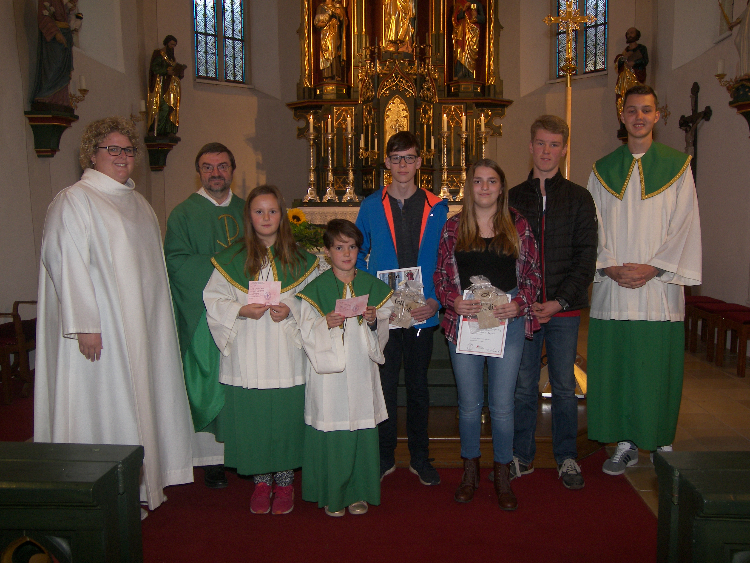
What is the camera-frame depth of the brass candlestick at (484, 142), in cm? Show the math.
Edges: (485, 128), (480, 158)
Actual size parallel to the image plane ≈ 38.7 cm
Size in the image = √((485 - 480)² + (158 - 128)²) = 30 px
Focal length ≈ 610 px
Distance = focal length × actual size / size in the image = 610 × 38.7 / 30 = 786.9 cm
